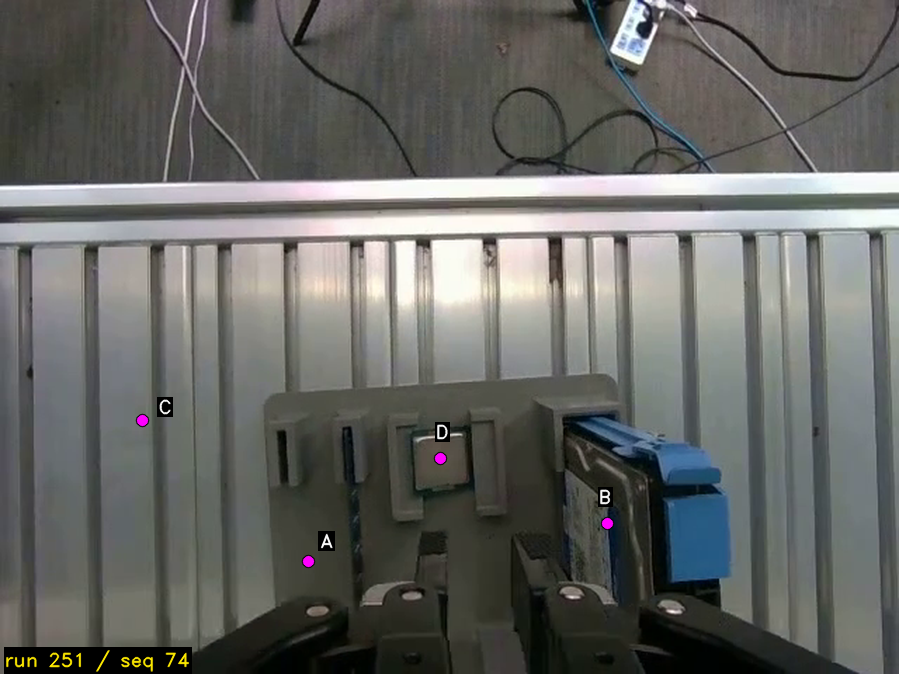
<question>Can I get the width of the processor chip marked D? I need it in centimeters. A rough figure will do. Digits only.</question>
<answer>3</answer>
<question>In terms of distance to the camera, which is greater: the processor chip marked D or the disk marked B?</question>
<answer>processor chip</answer>
